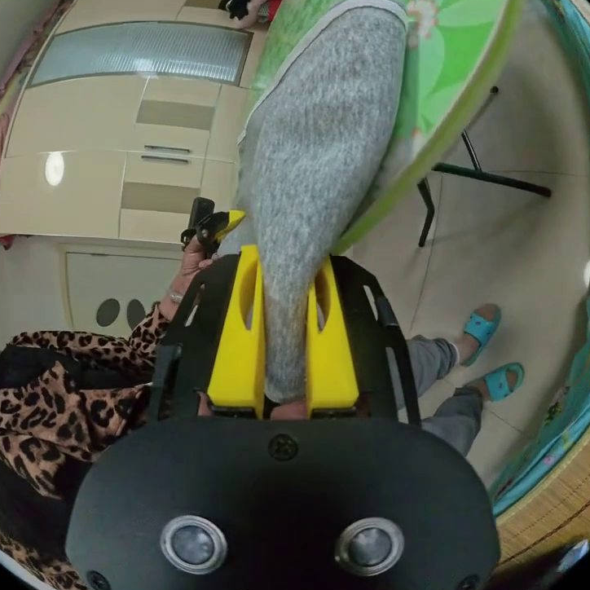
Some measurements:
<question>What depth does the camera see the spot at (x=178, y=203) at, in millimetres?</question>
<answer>approximately 1154 millimetres</answer>
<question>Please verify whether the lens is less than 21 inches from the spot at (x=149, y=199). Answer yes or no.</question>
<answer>no</answer>
